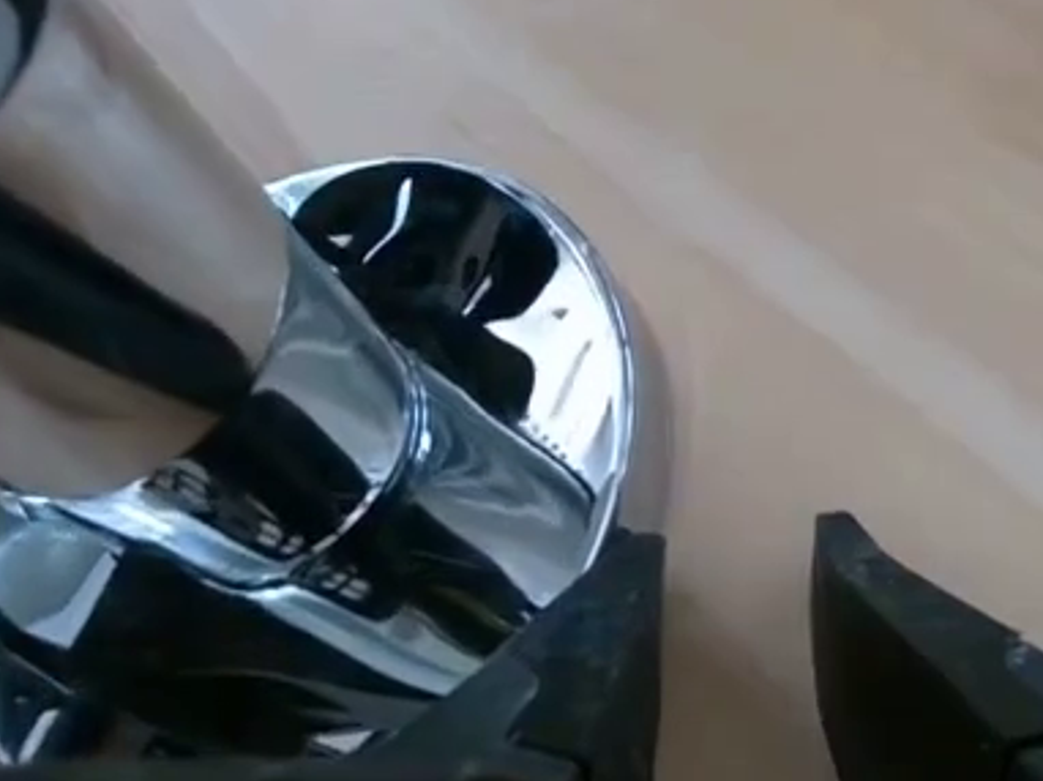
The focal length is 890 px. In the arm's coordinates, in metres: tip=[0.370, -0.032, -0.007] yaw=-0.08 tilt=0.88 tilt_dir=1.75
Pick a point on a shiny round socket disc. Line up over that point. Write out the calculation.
Shiny round socket disc: pixel (214, 670)
Spot straight below the gripper: (743, 578)
Offset right in the picture: about -0.064 m
Offset up in the picture: about -0.011 m
Picture right, in the arm's axes = (cos(yaw), sin(yaw)) = (cos(-0.08), sin(-0.08)) = (0.997, -0.080)
Picture up, in the arm's axes = (-sin(yaw), cos(yaw)) = (0.080, 0.997)
Move = offset right * picture right + offset up * picture up = -0.064 * (0.997, -0.080) + (-0.011) * (0.080, 0.997) = (-0.065, -0.006) m
New position = tip + move = (0.370, -0.032) + (-0.065, -0.006) = (0.305, -0.038) m
Distance to move = sqrt((-0.065)^2 + (-0.006)^2) = 0.065 m
Lined up already (within 0.02 m)? 0.065 >= 0.02, so no
